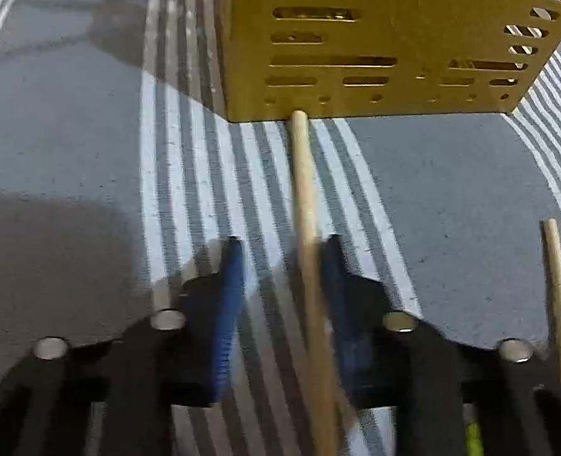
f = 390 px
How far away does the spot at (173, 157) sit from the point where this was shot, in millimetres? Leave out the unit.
139

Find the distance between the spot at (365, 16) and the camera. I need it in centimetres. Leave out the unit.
11.1

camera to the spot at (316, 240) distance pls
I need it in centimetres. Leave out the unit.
13.3

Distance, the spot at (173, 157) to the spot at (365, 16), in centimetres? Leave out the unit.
8.6

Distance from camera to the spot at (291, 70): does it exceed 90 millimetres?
yes

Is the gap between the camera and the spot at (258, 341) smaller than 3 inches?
no

